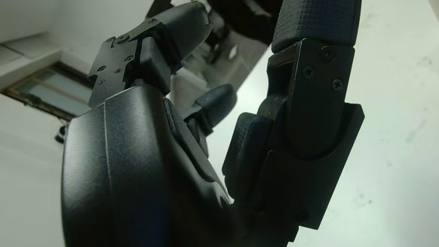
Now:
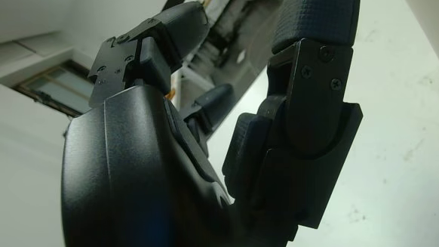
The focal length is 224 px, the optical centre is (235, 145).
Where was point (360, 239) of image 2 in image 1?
[366, 222]
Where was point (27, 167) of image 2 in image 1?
[20, 172]
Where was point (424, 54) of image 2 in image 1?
[422, 35]
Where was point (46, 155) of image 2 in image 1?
[39, 160]
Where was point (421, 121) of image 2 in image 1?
[422, 103]
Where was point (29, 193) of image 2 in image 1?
[23, 198]
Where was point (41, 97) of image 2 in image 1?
[31, 100]
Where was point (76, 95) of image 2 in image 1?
[67, 97]
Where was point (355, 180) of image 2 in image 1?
[358, 164]
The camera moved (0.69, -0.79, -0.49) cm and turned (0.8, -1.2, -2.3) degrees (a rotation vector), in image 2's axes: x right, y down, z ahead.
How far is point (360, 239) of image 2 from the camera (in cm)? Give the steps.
Same point in image 1: (366, 222)
Lens distortion: small
Without the rotation = (366, 222) rotated by (-0.8, 1.2, 2.3) degrees = (370, 232)
Disparity in x = 370 - 360 = 10 px
Pixels from centre = 370 - 235 = 135 px
Depth = (focal length * move right - pixels from centre * move ahead) / disparity = (224 * 0.69 - 135 * (-0.49)) / 10 = (154.56 - (-66.15)) / 10 = 220.71 / 10 = 22.1 cm
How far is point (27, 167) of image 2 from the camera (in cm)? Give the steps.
Same point in image 1: (20, 172)
Lens distortion: small
Without the rotation = (20, 172) rotated by (-0.8, 1.2, 2.3) degrees = (28, 166)
Disparity in x = 28 - 27 = 1 px, too small to triangulate
Estimated depth ≈ 204.2 cm
